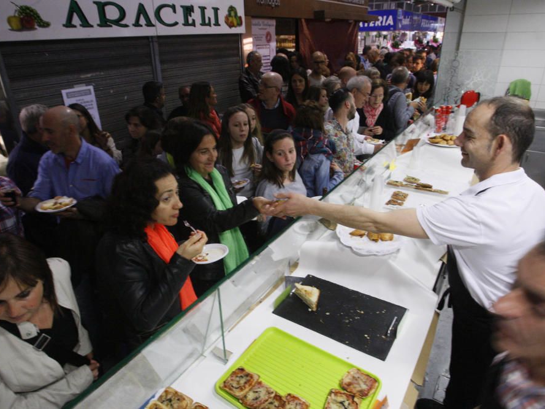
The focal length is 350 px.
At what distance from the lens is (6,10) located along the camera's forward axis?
399 cm

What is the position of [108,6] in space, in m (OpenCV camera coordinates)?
(-2.36, -2.84, 5.01)

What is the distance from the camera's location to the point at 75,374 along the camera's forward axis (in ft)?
5.71

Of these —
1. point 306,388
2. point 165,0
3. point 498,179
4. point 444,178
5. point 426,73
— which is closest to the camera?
point 306,388

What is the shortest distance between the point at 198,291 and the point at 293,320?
106 centimetres

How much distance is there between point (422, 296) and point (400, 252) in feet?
1.49

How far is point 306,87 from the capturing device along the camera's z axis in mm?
7423

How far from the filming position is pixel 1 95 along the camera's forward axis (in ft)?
14.0

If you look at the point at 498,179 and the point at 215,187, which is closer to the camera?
the point at 498,179

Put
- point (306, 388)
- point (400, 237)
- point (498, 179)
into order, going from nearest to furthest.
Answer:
1. point (306, 388)
2. point (498, 179)
3. point (400, 237)

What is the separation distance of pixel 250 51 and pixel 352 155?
15.6ft

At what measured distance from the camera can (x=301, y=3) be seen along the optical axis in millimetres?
9354

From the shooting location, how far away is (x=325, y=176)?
3679mm

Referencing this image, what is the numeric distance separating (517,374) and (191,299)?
173 centimetres

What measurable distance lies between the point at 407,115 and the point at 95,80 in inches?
194

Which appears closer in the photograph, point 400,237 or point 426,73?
point 400,237

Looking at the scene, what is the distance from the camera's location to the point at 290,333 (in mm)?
1769

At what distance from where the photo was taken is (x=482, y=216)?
178cm

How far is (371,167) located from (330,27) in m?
9.86

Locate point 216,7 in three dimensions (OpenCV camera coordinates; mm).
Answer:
(-1084, -3792, 6723)

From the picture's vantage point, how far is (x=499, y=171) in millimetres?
1962

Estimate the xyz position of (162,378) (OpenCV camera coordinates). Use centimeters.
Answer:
(-47, 74, 149)

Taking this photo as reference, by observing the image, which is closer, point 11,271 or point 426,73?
point 11,271
